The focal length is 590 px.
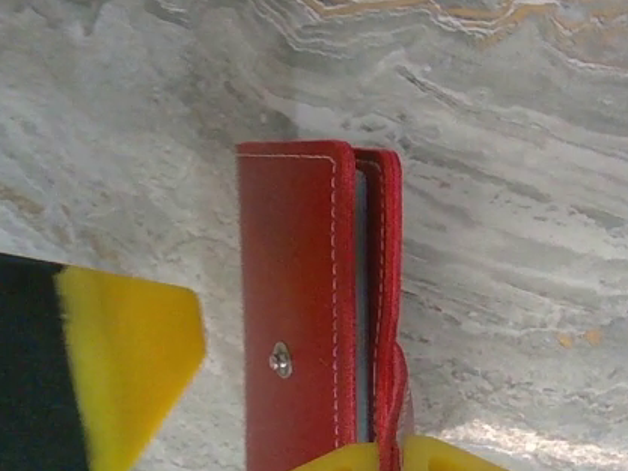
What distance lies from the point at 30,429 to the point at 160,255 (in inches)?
4.95

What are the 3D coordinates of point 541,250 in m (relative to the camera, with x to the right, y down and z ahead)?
(0.062, 0.004, 0.155)

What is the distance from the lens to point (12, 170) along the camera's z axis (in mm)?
234

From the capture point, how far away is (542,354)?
0.519 ft

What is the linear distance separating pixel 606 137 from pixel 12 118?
205 millimetres

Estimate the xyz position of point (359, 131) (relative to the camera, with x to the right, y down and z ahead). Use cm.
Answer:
(1.3, -3.0, 17.3)

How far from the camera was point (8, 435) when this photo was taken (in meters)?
0.09

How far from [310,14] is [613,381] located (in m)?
0.14

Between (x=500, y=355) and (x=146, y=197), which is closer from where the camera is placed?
(x=500, y=355)

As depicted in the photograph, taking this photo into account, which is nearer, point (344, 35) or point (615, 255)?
point (615, 255)

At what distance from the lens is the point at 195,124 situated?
19.7 cm

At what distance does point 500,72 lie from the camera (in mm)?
153

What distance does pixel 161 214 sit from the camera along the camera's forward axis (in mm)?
208

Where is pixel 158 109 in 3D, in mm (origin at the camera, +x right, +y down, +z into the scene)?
(-51, -42, 202)

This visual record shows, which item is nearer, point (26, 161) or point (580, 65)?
point (580, 65)

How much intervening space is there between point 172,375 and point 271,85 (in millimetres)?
102

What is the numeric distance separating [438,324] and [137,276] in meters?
0.11

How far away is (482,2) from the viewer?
0.15 m

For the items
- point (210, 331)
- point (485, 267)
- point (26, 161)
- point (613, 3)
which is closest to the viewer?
point (613, 3)

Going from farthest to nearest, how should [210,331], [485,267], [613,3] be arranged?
[210,331] > [485,267] > [613,3]

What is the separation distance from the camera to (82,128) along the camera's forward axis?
0.712 feet

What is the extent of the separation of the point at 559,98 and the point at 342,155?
0.225 feet

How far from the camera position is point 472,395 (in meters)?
0.17
